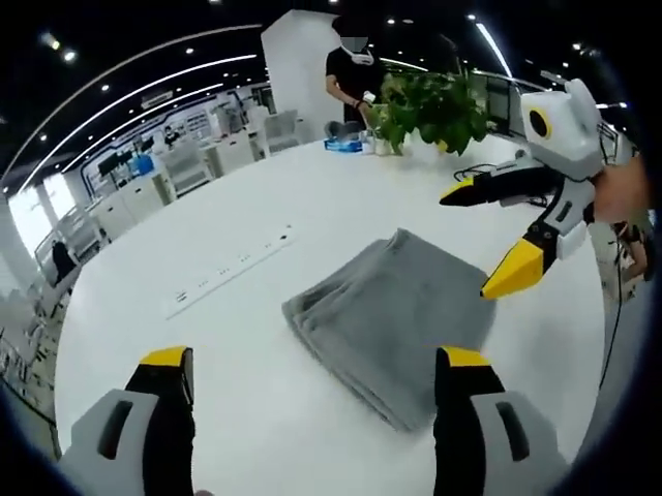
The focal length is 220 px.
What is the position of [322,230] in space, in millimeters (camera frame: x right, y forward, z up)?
(-5, 383, 38)

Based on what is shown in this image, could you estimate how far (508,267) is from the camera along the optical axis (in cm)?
10.7

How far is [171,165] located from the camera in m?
1.88

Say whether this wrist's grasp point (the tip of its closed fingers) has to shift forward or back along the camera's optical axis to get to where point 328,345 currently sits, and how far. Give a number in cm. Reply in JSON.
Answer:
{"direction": "forward", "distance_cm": 7.7}

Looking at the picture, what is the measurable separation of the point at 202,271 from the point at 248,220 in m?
0.16

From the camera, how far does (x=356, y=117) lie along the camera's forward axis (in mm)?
1272

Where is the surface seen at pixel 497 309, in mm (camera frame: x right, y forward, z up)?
(215, 205, -71)

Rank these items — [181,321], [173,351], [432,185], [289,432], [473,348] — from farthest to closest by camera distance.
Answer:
[432,185], [181,321], [473,348], [289,432], [173,351]

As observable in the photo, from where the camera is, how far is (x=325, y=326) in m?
0.21

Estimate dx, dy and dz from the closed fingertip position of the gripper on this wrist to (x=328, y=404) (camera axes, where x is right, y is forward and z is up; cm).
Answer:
(0.6, 4.4, -9.0)

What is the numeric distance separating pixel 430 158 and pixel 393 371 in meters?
0.71

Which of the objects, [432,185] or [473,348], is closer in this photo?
[473,348]

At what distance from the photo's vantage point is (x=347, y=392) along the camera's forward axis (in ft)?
0.58

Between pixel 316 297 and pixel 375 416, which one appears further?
pixel 316 297

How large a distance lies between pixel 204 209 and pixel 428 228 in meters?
0.58

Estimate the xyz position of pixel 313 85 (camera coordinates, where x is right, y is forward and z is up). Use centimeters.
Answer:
(-14.9, 232.7, 225.9)

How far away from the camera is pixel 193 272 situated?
346 millimetres

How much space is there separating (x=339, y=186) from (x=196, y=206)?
0.45 meters

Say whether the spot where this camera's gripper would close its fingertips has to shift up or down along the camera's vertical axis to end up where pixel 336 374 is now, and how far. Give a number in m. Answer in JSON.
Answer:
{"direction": "down", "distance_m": 0.066}

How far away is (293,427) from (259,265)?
0.24 meters

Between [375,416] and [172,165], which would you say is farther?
[172,165]

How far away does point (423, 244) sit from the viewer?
25.1cm

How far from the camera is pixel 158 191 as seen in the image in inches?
74.79

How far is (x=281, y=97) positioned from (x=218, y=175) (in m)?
1.71

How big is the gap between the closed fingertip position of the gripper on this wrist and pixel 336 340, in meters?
0.09

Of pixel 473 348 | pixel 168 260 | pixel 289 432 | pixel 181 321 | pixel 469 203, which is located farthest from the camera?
pixel 168 260

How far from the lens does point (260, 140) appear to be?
2.39 metres
